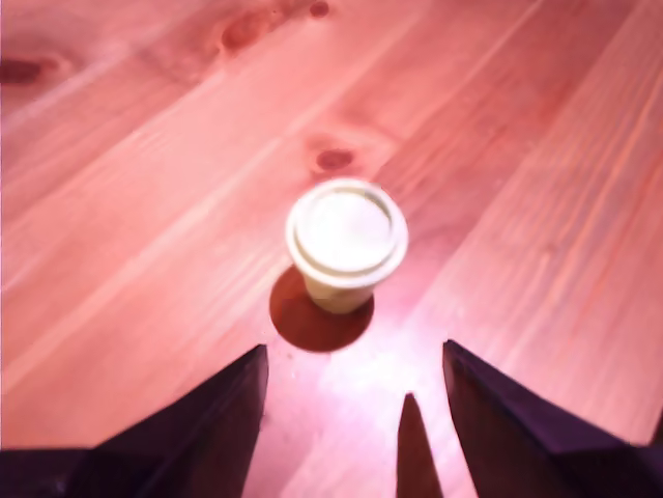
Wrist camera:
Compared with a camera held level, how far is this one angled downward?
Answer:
60 deg
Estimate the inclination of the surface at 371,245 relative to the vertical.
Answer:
86 deg
